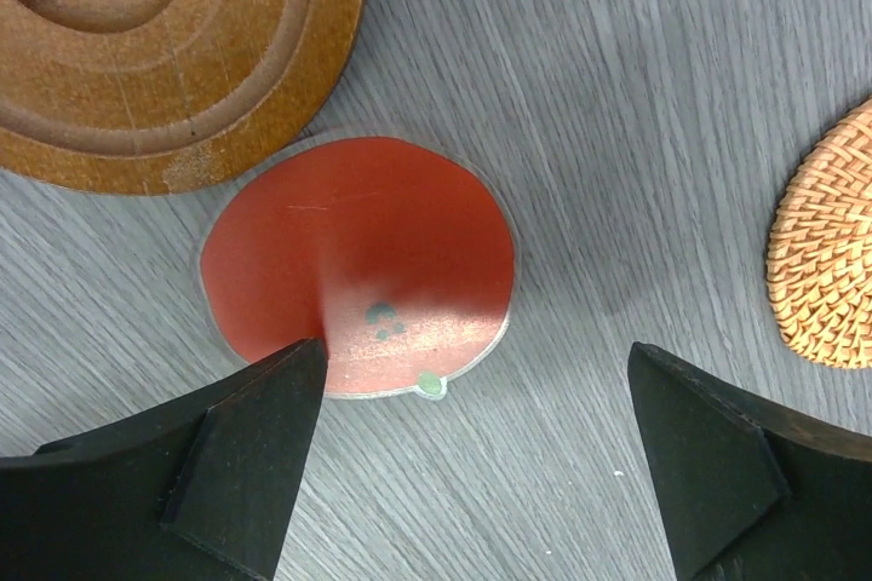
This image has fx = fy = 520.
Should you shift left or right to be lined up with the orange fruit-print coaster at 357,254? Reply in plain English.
For alignment with the orange fruit-print coaster at 357,254, the direction of travel is left.
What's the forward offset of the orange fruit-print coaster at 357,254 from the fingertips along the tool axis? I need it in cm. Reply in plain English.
The gripper's remaining advance to be level with the orange fruit-print coaster at 357,254 is 1.7 cm.
